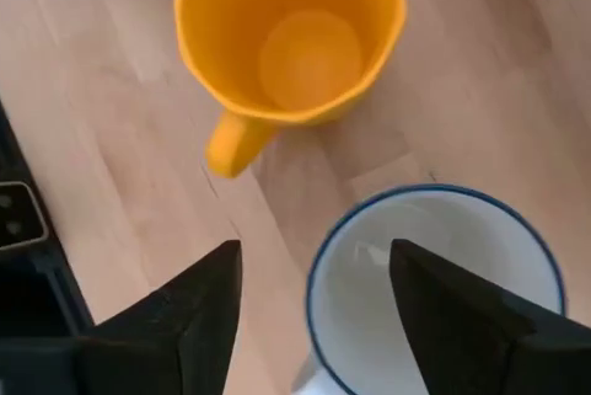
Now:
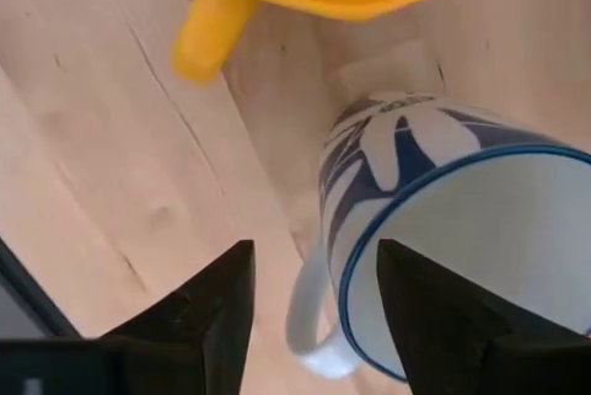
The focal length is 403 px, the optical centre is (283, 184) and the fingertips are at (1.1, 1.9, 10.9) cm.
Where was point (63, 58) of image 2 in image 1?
[156, 184]
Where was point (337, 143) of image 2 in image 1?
[339, 223]
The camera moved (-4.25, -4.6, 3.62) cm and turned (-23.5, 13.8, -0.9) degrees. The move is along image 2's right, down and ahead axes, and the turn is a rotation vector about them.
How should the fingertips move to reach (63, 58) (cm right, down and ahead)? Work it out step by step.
Same point in image 1: (156, 184)
Lens distortion: small
With the camera's turn undone = (156, 184) rotated by (23.5, -13.8, 0.9) degrees = (19, -7)
Shift in y = -7 − 58 = -65 px
Pixels from centre = -7 − 184 = -191 px
Depth = (focal length × move down − pixels from centre × move ahead) / shift = (403 × (-4.6) − (-191) × 3.62) / (-65) = (-1853.8 − (-691.42)) / (-65) = -1162.38 / (-65) = 17.9 cm
Right of the camera = (x − centre x) × depth / focal length = (63 − 283) × 17.9 / 403 = -9.8 cm
Down from the camera = (y − centre y) × depth / focal length = (58 − 184) × 17.9 / 403 = -5.6 cm
Offset = (right, down, depth) − fingertips = (-9.8, -5.6, 17.9) − (1.1, 1.9, 10.9) = (-10.9, -7.5, 7.0) cm
Would closing now pinch that exact spot? no
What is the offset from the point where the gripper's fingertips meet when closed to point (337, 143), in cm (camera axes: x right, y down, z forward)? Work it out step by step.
Same point in image 1: (339, 223)
Lens distortion: small
With the camera's turn undone = (339, 223) rotated by (23.5, -13.8, 0.9) degrees = (241, 53)
Shift in x = 241 − 337 = -96 px
Pixels from centre = 241 − 283 = -42 px
Depth = (focal length × move right − pixels from centre × move ahead) / shift = (403 × (-4.25) − (-42) × 3.62) / (-96) = (-1712.75 − (-152.04)) / (-96) = -1560.71 / (-96) = 16.3 cm
Right of the camera = (x − centre x) × depth / focal length = (337 − 283) × 16.3 / 403 = 2.2 cm
Down from the camera = (y − centre y) × depth / focal length = (143 − 184) × 16.3 / 403 = -1.7 cm
Offset = (right, down, depth) − fingertips = (2.2, -1.7, 16.3) − (1.1, 1.9, 10.9) = (1.1, -3.6, 5.4) cm
Would closing now pinch that exact spot? no
